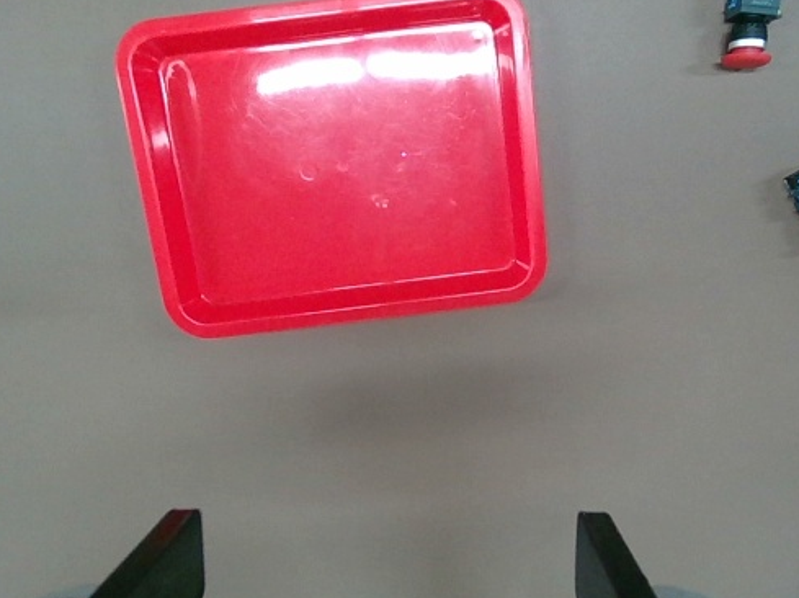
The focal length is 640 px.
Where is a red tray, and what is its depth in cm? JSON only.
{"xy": [337, 157], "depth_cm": 54.9}
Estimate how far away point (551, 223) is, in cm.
56.6
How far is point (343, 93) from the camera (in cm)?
53.8
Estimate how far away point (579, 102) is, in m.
0.545
